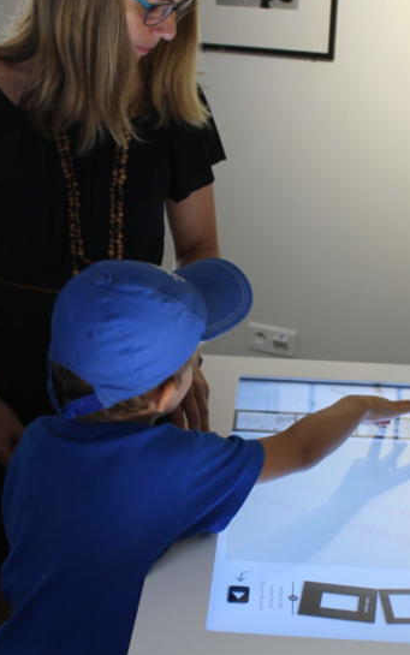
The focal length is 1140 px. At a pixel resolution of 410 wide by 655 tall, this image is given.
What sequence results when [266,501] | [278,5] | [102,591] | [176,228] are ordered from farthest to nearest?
[278,5] → [176,228] → [266,501] → [102,591]

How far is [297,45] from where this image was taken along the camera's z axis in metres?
3.60

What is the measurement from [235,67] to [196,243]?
1923mm

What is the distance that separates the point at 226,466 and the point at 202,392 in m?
0.41

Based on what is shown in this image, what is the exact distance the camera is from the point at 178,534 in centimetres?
135

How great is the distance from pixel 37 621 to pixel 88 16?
0.84 metres

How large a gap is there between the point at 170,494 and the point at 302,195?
2.54 meters

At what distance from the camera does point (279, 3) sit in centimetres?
358

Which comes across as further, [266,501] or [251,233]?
[251,233]

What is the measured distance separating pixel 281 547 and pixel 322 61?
7.88ft

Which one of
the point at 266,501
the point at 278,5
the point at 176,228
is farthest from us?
the point at 278,5

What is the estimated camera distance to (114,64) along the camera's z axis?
1.66 m

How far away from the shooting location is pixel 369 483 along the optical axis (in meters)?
1.64

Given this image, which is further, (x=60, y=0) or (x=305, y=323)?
(x=305, y=323)

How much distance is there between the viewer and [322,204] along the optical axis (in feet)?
12.2

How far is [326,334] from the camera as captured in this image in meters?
3.86

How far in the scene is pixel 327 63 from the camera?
11.7 ft

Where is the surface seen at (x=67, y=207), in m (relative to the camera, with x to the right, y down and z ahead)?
(-0.21, -0.18, 1.73)

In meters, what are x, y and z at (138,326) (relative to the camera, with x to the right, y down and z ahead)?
(-0.07, 0.00, 1.25)

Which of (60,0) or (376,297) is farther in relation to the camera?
(376,297)

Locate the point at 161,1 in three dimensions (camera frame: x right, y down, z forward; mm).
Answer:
(-62, -465, 1639)

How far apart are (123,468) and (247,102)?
2.63m

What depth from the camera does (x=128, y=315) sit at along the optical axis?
125 cm
